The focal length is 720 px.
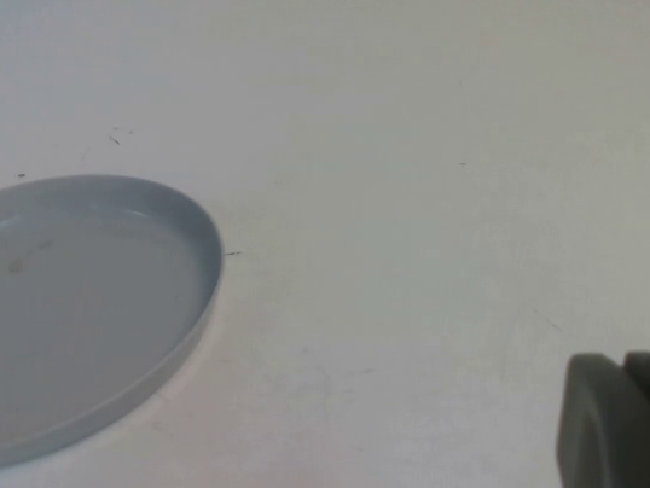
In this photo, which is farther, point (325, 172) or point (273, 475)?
point (325, 172)

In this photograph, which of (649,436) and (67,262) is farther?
(67,262)

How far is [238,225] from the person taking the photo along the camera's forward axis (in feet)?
1.24

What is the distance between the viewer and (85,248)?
36.7 cm

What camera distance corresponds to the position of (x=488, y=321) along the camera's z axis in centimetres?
31.3

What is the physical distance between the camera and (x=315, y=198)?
15.50 inches

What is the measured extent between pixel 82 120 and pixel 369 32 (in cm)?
22.7

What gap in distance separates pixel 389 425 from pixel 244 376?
64 millimetres

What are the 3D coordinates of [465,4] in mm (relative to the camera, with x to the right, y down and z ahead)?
(115, -196, 603)

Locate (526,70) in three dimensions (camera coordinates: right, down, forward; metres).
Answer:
(0.138, -0.118, 0.502)

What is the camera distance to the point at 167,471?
0.26m

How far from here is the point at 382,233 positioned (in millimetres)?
366

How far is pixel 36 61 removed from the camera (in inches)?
21.85

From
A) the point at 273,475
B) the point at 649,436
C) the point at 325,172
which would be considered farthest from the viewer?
the point at 325,172

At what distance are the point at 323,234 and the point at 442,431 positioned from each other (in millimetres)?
131

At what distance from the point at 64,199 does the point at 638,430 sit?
1.170 feet

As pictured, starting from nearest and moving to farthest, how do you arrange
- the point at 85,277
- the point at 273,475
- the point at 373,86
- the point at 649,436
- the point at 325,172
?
1. the point at 649,436
2. the point at 273,475
3. the point at 85,277
4. the point at 325,172
5. the point at 373,86

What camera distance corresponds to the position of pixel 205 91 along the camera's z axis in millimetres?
502

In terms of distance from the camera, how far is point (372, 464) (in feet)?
0.85

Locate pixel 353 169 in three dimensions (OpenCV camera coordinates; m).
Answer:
(0.016, -0.042, 0.415)

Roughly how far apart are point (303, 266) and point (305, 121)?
14.3 centimetres

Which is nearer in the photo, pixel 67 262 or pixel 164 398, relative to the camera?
pixel 164 398
